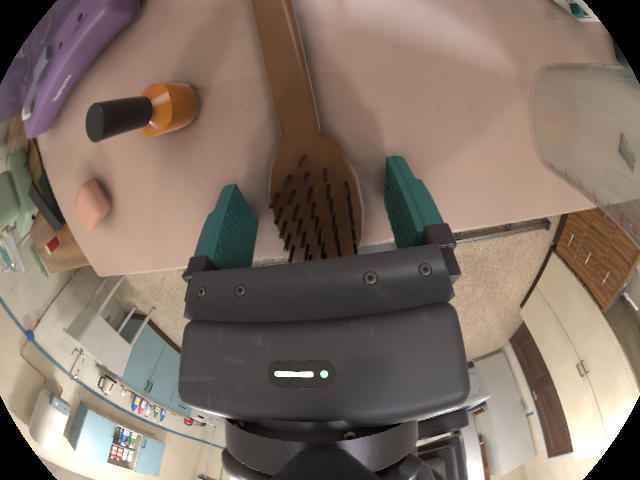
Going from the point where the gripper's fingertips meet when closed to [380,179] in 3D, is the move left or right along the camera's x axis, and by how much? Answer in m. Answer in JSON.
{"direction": "right", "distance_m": 0.043}

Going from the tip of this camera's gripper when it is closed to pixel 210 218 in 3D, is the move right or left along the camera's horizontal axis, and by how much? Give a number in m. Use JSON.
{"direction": "left", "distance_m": 0.054}

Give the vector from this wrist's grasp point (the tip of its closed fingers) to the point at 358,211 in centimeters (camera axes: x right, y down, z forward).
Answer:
(2.7, 1.2, 0.1)

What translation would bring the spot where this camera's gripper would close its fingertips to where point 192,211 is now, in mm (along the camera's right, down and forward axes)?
(-97, 7, 20)

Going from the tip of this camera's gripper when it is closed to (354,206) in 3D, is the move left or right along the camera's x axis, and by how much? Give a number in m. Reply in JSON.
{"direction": "right", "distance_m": 0.025}

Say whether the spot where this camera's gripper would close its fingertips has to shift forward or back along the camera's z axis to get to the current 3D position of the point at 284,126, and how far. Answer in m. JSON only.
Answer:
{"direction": "back", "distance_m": 0.026}

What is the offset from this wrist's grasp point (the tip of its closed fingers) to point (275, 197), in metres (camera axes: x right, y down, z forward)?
(-0.021, 0.006, -0.010)

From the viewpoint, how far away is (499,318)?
1.66 metres

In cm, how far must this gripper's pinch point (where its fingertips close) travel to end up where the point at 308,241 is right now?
3.4

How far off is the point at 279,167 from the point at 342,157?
3.6 cm

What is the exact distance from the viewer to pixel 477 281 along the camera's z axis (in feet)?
4.35

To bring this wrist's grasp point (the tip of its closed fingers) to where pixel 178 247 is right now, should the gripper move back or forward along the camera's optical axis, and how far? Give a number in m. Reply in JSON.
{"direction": "forward", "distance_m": 0.041}

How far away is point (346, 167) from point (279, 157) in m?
0.04

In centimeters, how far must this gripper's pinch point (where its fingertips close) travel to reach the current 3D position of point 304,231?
2.7

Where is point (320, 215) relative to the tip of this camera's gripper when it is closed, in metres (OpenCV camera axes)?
(0.004, 0.014, 0.004)

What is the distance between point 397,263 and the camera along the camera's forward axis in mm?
64

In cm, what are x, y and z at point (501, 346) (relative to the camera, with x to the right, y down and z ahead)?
(274.7, 161.2, 213.3)

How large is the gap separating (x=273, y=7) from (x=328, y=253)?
159 millimetres

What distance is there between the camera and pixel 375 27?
76mm

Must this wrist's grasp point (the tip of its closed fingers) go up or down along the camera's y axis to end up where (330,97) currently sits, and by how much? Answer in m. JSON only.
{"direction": "up", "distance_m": 0.052}
